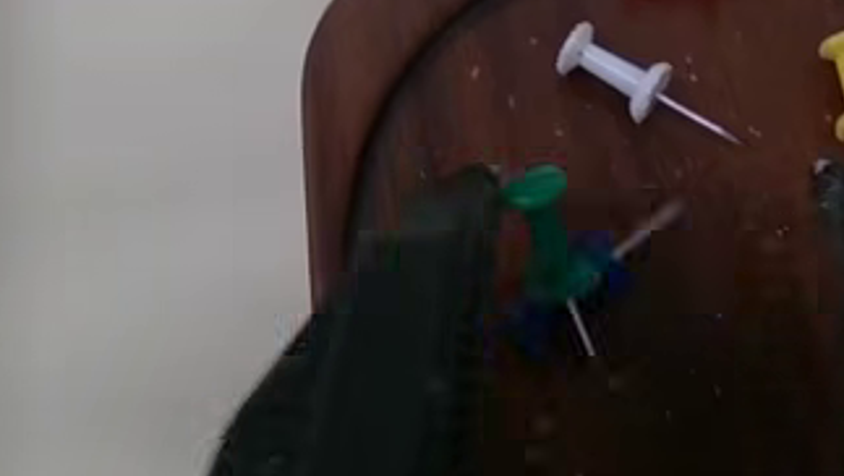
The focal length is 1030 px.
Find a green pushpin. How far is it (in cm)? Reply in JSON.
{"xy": [563, 275], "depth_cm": 12.3}
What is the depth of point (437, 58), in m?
0.133
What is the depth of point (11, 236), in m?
0.125
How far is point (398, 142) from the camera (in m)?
0.128
